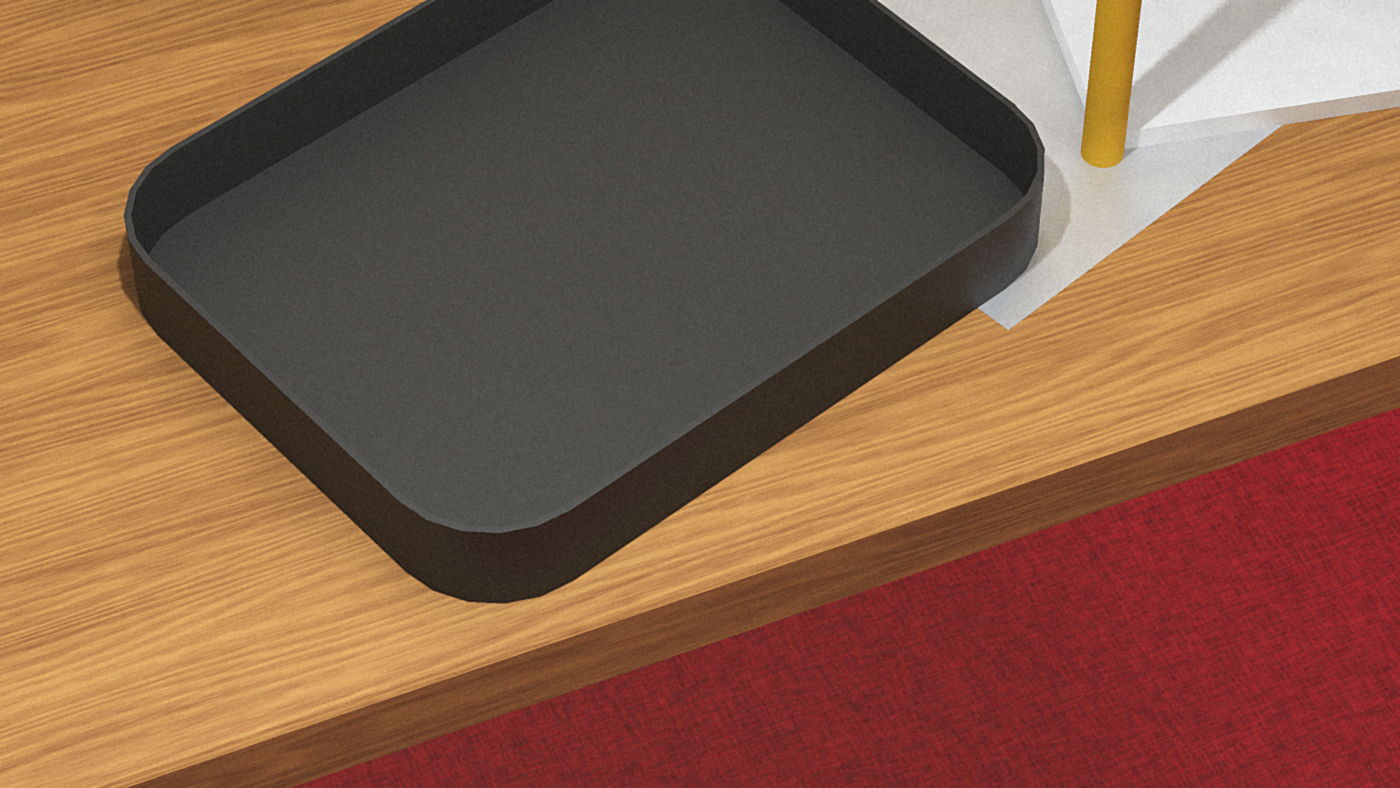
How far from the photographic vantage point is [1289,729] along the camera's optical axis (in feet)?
7.18

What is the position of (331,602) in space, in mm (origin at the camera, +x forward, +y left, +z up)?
(1082, 106, -60)

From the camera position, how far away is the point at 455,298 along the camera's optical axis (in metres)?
1.16

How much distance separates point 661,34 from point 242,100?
0.14 m

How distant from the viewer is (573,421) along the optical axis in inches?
44.19

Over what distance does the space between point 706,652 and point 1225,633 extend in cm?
30.9

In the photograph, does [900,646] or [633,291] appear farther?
[900,646]

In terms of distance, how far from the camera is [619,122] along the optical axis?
3.955ft

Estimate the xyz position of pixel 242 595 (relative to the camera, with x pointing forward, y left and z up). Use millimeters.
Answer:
(1083, 132, -58)

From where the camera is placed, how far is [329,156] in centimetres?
119.6

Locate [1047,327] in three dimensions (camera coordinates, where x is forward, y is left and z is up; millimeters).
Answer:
(1151, -107, 20)

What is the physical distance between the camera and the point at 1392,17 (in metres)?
1.23

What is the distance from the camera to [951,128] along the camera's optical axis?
120.1 centimetres

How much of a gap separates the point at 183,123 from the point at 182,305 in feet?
0.36

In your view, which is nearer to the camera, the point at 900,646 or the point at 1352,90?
the point at 1352,90

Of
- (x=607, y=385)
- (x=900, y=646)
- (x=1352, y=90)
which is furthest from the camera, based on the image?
(x=900, y=646)

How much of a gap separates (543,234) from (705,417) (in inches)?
4.58

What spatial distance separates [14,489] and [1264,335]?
380 millimetres

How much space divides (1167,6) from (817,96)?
0.398 feet

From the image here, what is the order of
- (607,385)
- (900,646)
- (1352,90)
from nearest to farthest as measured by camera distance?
(607,385) → (1352,90) → (900,646)

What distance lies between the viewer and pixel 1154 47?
48.06 inches

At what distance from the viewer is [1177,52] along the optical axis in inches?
48.00
